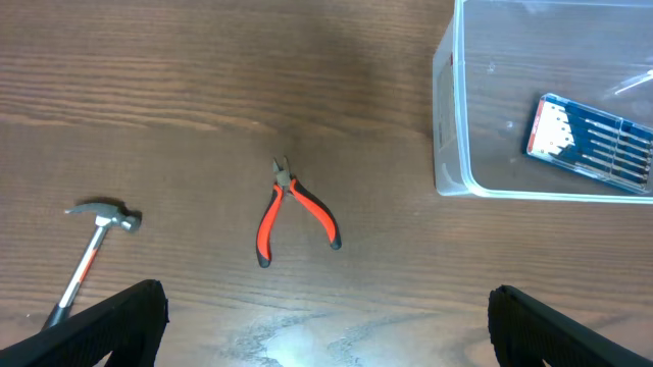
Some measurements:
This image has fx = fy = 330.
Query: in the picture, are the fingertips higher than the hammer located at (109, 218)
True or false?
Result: False.
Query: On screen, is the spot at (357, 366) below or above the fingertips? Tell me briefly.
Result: The spot at (357, 366) appears below the fingertips in the picture.
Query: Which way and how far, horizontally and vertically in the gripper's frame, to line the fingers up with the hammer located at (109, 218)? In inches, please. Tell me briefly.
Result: Move 8 in left and 4 in down.
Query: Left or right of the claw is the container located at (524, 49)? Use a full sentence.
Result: Relative to my fingers, the container located at (524, 49) is on my right.
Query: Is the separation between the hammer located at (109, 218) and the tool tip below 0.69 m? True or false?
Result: True
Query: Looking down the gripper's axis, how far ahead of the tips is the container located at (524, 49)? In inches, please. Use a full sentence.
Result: The gripper's remaining advance to be level with the container located at (524, 49) is 13 in.
